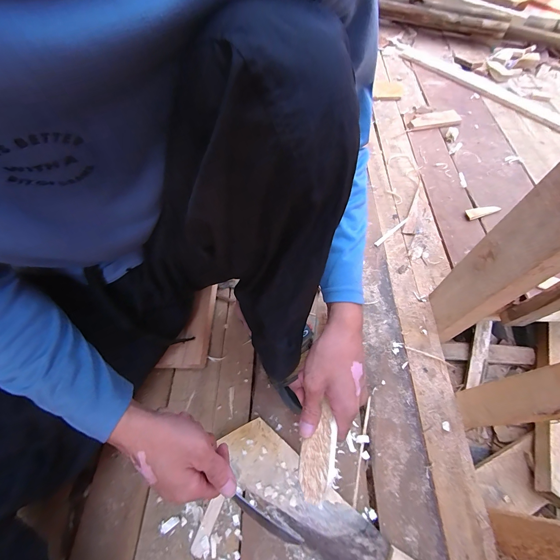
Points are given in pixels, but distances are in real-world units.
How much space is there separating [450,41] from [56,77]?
1764 mm

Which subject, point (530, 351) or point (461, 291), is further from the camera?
point (530, 351)

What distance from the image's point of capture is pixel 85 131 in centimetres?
19.2

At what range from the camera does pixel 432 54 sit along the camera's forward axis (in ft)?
4.303

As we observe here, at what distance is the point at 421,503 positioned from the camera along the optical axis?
429 mm

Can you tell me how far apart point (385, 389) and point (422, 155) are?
72.2cm

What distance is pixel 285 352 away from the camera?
34.4 cm

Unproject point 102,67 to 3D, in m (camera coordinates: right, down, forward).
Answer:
(-0.100, -0.120, 0.160)

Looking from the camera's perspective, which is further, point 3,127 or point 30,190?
point 30,190

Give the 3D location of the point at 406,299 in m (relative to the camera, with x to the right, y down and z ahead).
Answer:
(0.276, 0.042, 0.617)

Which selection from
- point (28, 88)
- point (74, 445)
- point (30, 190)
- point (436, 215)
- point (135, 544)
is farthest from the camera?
point (436, 215)

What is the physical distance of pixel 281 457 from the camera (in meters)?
0.446

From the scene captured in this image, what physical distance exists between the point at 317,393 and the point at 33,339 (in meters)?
0.291

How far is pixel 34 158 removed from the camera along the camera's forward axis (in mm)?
192

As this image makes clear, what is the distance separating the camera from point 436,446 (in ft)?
1.544

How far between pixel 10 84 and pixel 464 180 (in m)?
0.955

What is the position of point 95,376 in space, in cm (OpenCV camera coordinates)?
(-18.7, 9.8, 28.7)

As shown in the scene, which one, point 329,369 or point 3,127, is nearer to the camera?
point 3,127

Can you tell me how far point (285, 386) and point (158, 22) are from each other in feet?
1.528

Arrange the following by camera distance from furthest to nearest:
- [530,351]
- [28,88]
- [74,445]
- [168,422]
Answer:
[530,351], [74,445], [168,422], [28,88]

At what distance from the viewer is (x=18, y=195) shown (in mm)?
216

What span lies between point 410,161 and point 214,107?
83.7cm

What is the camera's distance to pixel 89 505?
1.453 feet
